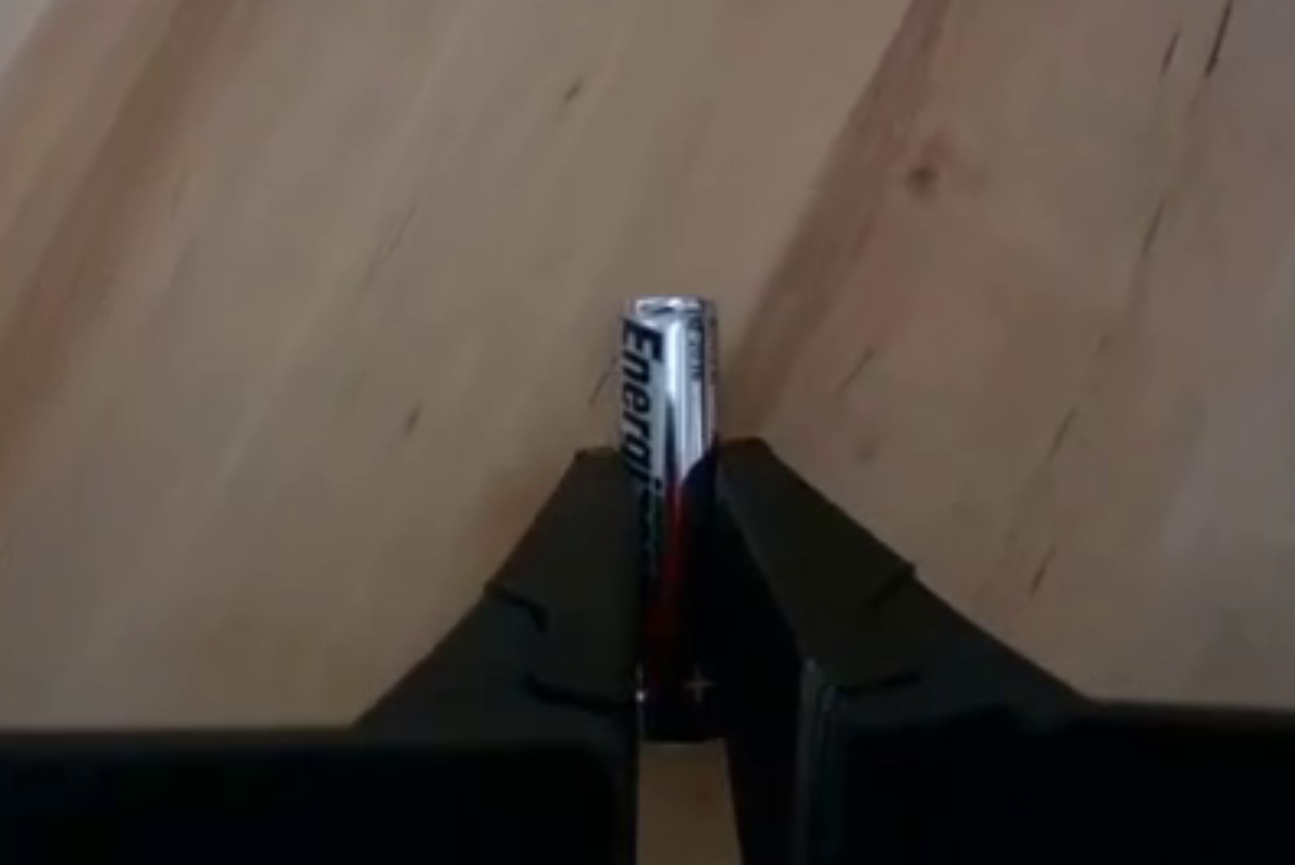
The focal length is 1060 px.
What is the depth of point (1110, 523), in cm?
10.1
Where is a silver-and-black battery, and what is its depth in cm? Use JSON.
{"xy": [670, 324], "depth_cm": 10.0}
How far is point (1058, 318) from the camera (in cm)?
10.5
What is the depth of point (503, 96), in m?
0.115
